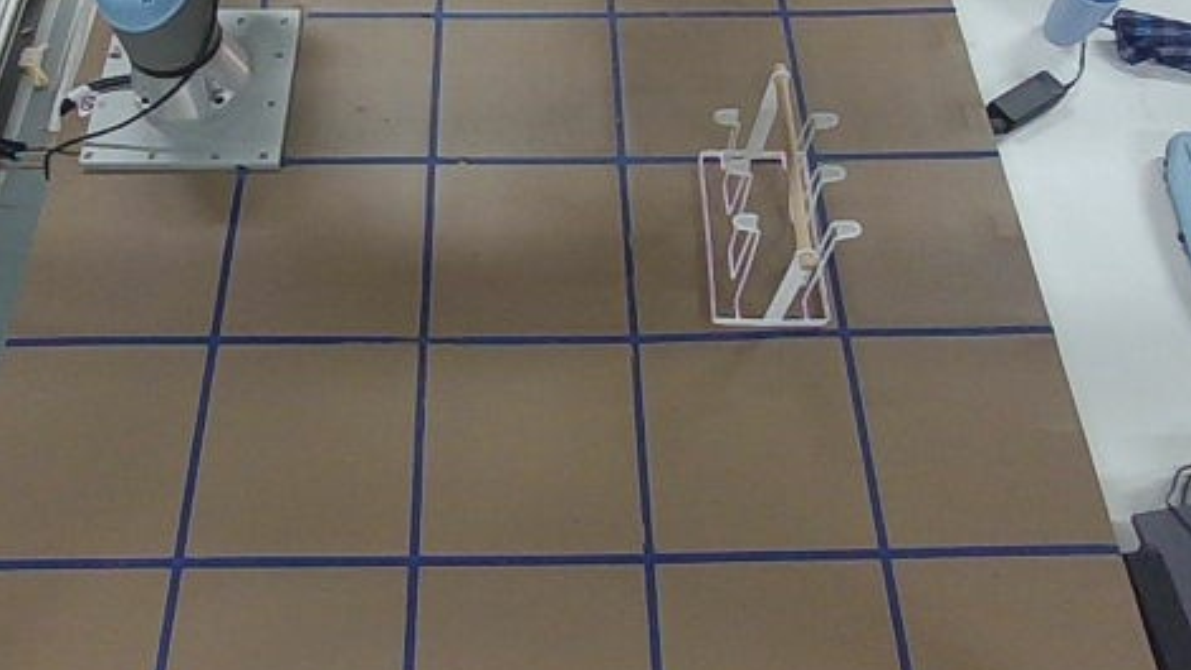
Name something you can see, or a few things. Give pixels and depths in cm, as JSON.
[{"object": "white wire cup rack", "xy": [769, 243], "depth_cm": 111.3}, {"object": "blue plaid folded umbrella", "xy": [1139, 36], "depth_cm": 133.1}, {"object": "black power adapter", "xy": [1032, 94], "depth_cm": 129.1}]
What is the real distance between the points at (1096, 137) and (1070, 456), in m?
0.508
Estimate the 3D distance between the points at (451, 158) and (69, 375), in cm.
50.5
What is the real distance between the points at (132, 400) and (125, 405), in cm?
0.9
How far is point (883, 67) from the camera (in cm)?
124.9
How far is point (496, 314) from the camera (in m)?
1.077
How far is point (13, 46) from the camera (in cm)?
214.0
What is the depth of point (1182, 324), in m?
1.146
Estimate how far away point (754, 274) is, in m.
1.099
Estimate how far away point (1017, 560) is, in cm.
93.9
